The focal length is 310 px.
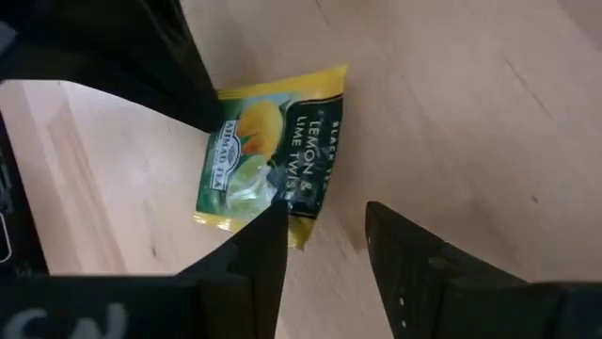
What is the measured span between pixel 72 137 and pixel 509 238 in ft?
0.832

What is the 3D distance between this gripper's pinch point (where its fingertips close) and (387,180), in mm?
27

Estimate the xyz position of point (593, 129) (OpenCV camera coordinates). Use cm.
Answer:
(8.4, -1.1, 8.7)

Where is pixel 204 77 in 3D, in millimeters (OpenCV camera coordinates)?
(-42, -40, 135)

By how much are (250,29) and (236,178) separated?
2.68 inches

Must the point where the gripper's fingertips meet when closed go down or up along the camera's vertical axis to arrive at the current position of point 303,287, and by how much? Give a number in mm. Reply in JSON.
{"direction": "down", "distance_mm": 32}

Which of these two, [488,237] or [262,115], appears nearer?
[488,237]

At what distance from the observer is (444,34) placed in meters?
0.103

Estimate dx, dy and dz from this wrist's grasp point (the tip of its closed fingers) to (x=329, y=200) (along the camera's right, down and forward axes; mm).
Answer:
(2, -6, 15)

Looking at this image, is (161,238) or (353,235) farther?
(161,238)

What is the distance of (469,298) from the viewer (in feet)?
0.162

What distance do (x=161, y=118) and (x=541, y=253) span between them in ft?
0.579

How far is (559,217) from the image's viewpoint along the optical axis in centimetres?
9.1

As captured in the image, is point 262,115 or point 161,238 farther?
point 161,238

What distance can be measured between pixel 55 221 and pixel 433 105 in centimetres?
26.3

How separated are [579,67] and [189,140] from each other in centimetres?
15.6

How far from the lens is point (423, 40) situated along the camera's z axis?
10.6 centimetres

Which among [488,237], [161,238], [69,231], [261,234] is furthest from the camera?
[69,231]

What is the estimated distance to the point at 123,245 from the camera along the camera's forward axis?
18.7 centimetres

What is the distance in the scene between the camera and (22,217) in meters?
0.239

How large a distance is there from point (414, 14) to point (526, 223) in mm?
79

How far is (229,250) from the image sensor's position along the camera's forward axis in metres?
0.070

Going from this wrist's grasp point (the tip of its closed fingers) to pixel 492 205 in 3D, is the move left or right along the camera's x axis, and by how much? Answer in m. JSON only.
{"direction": "right", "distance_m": 0.052}

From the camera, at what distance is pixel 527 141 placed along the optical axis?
9.4 cm

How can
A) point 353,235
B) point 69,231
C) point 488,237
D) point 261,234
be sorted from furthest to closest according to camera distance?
point 69,231 > point 353,235 > point 488,237 > point 261,234

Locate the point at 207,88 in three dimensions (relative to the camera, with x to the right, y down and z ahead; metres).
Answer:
(-0.041, -0.036, 0.136)

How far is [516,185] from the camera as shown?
96mm
